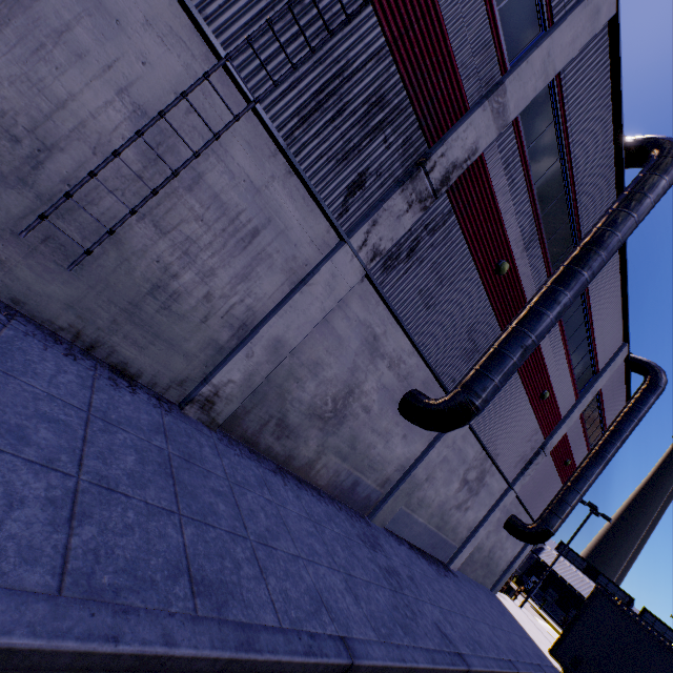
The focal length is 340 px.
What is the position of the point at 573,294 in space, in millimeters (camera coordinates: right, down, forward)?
(6865, -1203, 9742)

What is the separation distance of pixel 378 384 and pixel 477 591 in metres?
14.8

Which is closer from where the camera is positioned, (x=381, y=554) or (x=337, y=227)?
(x=337, y=227)

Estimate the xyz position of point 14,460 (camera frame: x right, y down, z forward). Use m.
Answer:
(-2.86, 1.10, 2.99)

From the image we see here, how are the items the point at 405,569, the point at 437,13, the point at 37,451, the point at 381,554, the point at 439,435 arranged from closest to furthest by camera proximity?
the point at 37,451, the point at 437,13, the point at 381,554, the point at 405,569, the point at 439,435

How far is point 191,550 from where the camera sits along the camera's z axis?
377 cm

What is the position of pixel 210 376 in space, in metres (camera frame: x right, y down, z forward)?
(-2.55, 0.82, 6.83)

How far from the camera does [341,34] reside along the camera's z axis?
19.8 ft

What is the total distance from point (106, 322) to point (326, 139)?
5232mm

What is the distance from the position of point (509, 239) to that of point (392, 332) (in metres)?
4.91

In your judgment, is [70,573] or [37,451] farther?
[37,451]

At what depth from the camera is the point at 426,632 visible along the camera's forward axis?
715 centimetres

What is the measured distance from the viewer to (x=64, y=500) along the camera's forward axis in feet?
10.0

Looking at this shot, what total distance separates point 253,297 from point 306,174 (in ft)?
8.63

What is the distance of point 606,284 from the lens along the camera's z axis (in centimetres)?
1477

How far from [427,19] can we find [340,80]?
2.38 meters

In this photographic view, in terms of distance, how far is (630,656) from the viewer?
10141mm

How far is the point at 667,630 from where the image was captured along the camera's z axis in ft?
158

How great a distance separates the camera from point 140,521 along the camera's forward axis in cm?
354

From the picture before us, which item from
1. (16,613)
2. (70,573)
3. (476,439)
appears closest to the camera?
(16,613)

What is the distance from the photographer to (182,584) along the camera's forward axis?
10.8 feet

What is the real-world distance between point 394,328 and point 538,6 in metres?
8.42
